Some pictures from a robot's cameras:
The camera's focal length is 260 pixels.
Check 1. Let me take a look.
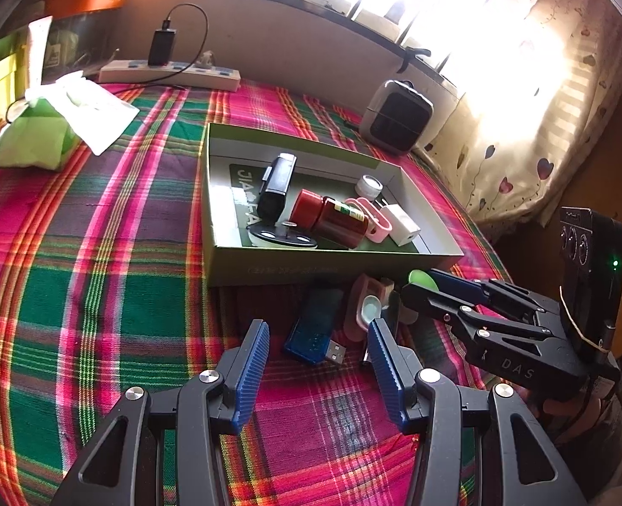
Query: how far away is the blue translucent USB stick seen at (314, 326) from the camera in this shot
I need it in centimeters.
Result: 14.5 cm.
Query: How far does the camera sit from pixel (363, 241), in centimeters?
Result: 23.6 cm.
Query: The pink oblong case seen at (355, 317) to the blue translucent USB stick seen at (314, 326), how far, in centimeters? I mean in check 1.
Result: 2.9 cm.
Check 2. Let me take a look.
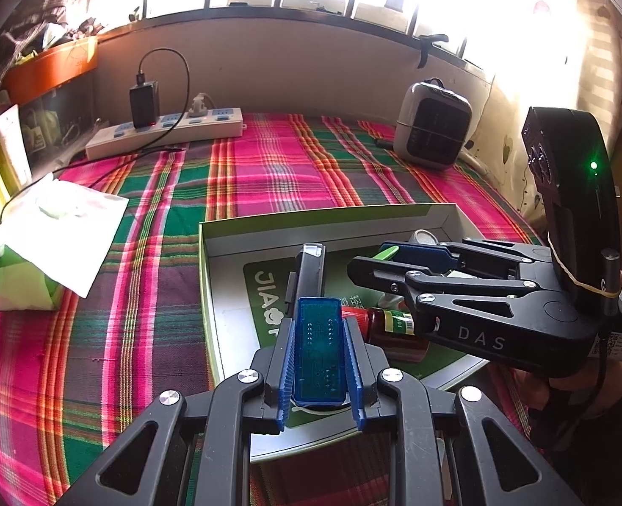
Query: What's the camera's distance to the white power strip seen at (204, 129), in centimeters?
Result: 32.4 cm.
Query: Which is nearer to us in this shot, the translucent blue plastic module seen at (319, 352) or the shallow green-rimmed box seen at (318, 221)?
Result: The translucent blue plastic module.
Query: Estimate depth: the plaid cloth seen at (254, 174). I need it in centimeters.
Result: 28.1 cm.
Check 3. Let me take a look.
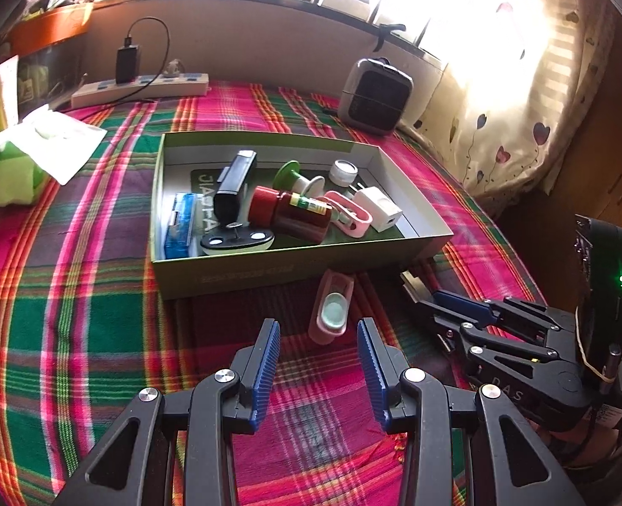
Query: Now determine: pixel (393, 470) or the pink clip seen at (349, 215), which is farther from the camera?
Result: The pink clip seen at (349, 215).
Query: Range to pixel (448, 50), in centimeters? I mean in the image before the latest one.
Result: 40.9 cm.
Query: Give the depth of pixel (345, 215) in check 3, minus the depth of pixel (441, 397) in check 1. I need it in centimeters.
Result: 15.6 cm.
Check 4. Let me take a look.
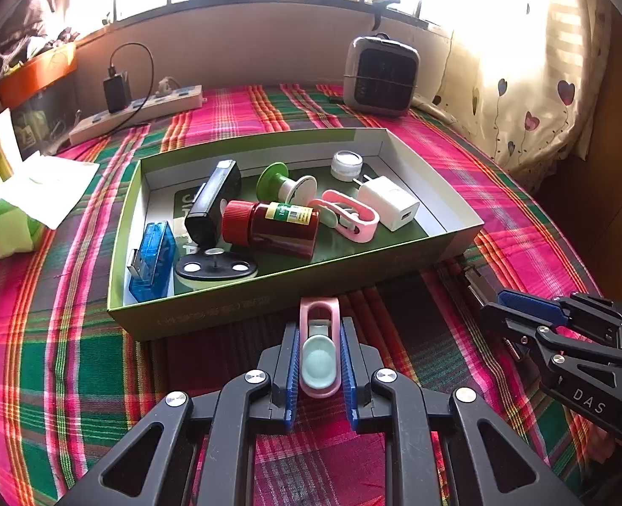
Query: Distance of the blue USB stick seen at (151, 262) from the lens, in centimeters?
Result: 12.8 cm.
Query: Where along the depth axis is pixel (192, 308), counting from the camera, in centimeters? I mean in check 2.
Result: 16.2 cm.
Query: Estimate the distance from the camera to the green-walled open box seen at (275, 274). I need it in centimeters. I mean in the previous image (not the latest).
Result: 15.5 cm.
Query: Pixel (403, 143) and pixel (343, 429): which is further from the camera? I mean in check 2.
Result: Pixel (403, 143).
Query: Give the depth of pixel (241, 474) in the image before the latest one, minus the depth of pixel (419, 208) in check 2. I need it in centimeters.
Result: -14.0 cm.
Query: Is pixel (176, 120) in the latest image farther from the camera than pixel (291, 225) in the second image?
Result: Yes.
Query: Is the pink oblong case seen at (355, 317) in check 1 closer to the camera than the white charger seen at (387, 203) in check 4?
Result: Yes.
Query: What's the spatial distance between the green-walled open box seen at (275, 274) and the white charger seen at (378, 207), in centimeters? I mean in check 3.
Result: 12.3 cm.
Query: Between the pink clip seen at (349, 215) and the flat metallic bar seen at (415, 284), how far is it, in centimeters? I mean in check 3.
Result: 7.8 cm.
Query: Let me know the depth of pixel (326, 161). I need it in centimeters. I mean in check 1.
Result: 27.7 cm.
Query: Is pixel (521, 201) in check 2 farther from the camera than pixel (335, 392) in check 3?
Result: Yes.
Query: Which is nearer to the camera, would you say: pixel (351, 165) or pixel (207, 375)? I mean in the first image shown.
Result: Pixel (207, 375).
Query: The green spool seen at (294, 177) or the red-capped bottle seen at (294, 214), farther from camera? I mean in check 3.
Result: The green spool.
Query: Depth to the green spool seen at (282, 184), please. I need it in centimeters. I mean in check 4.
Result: 17.8 cm.
